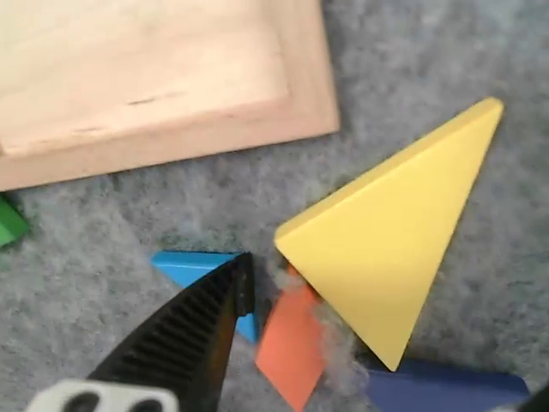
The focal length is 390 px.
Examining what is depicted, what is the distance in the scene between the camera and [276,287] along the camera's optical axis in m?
0.136

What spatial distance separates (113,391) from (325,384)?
10.4cm

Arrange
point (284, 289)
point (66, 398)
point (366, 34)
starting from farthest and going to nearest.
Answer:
point (284, 289)
point (366, 34)
point (66, 398)

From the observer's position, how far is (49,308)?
160 millimetres

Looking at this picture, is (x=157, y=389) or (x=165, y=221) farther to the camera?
(x=165, y=221)

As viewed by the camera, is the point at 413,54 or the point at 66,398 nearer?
the point at 66,398

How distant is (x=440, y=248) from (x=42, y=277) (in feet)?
0.480

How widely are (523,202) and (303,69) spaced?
0.235ft

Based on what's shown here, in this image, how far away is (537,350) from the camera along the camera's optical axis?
0.435 ft

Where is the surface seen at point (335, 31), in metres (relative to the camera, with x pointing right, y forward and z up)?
(0.013, 0.095, 0.043)

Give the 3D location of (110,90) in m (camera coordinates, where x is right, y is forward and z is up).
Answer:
(-0.049, 0.109, 0.033)

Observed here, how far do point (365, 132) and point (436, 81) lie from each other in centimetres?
2.1

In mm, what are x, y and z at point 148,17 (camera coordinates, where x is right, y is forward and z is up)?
(-34, 99, 48)

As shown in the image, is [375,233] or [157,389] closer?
[157,389]

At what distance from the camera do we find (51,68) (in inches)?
4.30

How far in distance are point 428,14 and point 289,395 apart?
131 millimetres

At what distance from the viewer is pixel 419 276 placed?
0.379 feet

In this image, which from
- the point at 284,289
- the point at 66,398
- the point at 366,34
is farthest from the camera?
the point at 284,289

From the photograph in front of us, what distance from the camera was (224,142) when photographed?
4.08 inches

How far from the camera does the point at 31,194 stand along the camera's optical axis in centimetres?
13.3

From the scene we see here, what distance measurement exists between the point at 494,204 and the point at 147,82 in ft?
0.337

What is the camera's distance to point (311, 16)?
8.8 centimetres

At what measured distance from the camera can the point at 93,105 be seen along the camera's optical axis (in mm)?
112
